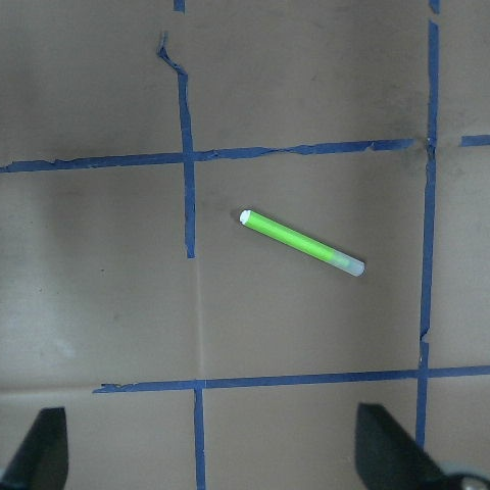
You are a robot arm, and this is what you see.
pointing at the green pen at pixel (251, 219): required horizontal and vertical move
No need to be exact. 6 cm right and 5 cm up, then it's aligned.
How far is the green pen at pixel (251, 219) from me, looking through this camera? No need to be exact. Somewhere near 46 cm.
